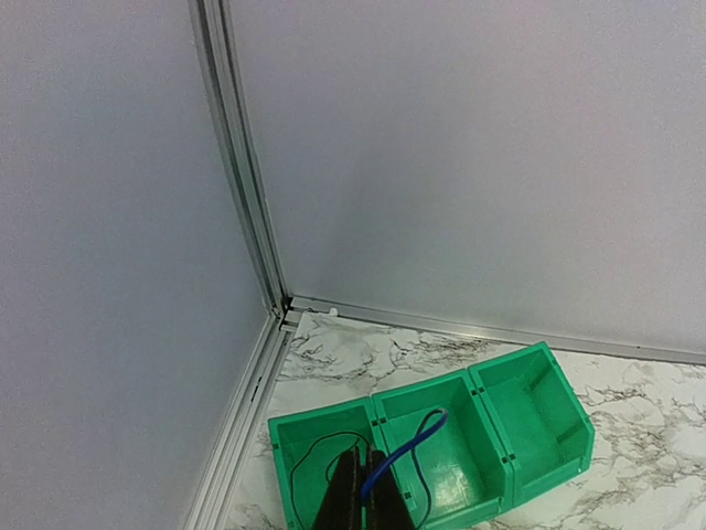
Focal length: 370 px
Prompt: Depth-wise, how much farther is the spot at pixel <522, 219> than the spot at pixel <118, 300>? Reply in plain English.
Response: How much farther the spot at pixel <522, 219> is than the spot at pixel <118, 300> from the camera: 5.2 inches.

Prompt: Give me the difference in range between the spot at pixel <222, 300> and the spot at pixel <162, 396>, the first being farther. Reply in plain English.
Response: From the camera, the spot at pixel <222, 300> is more distant than the spot at pixel <162, 396> by 4.6 inches.

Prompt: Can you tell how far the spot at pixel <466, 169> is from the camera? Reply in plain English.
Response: The distance from the camera to the spot at pixel <466, 169> is 15.2 inches.

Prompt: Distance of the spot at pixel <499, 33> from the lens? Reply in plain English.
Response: The distance from the camera to the spot at pixel <499, 33> is 10.7 inches.

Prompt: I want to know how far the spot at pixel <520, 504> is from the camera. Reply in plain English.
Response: The depth of the spot at pixel <520, 504> is 13.8 inches.

